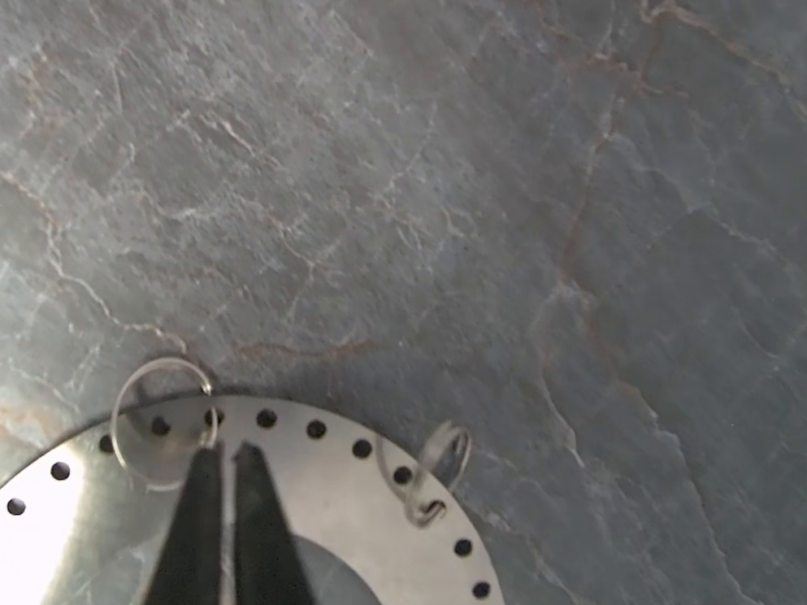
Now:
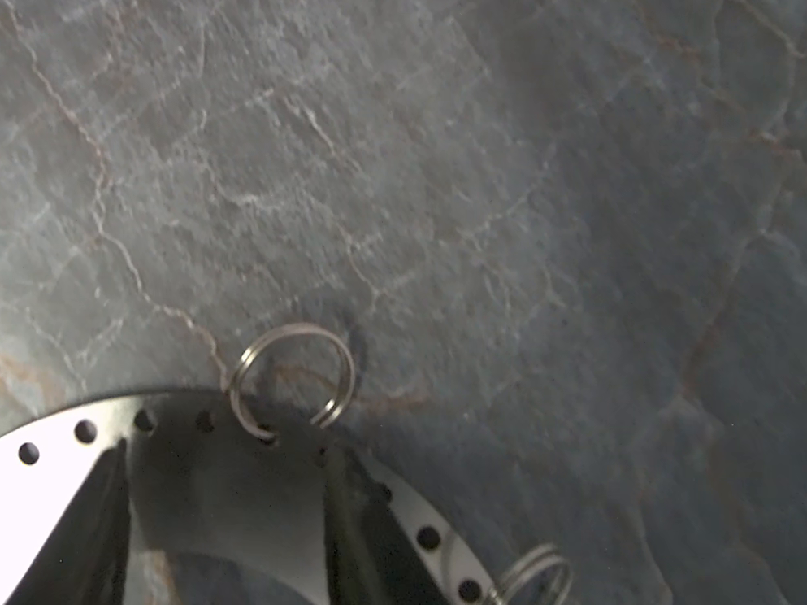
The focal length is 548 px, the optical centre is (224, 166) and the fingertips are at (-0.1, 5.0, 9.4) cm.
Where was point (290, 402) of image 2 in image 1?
[258, 373]
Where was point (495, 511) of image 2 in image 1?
[435, 411]
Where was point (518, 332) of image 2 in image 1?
[431, 266]
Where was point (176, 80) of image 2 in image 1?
[99, 121]
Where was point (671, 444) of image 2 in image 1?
[559, 321]
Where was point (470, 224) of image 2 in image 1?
[378, 188]
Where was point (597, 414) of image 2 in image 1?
[501, 313]
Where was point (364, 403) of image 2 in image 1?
[318, 357]
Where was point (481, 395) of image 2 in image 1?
[410, 324]
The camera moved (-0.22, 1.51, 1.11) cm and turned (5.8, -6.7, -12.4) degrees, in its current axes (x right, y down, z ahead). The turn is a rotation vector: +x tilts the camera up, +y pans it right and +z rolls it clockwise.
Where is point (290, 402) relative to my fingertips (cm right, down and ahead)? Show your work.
Same point in image 1: (258, 373)
Lens distortion: small
Corrected for the turn = (258, 373) rotated by (-5.8, 6.7, 12.4) degrees = (271, 451)
Parallax in y = 451 - 402 = 49 px
Pixels from centre = 451 - 166 = 285 px
Depth = (focal length · move down - pixels from centre · move ahead) / parallax = (548 · 1.51 - 285 · 1.11) / 49 = (827.48 - 316.35) / 49 = 511.13 / 49 = 10.4 cm
Right of the camera ≈ 1.3 cm
Down from the camera ≈ 4.2 cm
From the fingertips = (right, down, depth) - fingertips = (1.3, 4.2, 10.4) - (-0.1, 5.0, 9.4) = (1.4, -0.8, 1.0) cm
Is that point where the fingertips would close? maybe
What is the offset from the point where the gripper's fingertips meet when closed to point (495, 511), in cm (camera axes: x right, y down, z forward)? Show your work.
Same point in image 1: (435, 411)
Lens distortion: small, but non-square pixels can throw off triangulation
Estimated depth ≈ 10.5 cm
Right of the camera ≈ 5.2 cm
Down from the camera ≈ 6.2 cm
From the fingertips = (right, down, depth) - fingertips = (5.2, 6.2, 10.5) - (-0.1, 5.0, 9.4) = (5.3, 1.2, 1.1) cm
Is that point where the fingertips would close? no
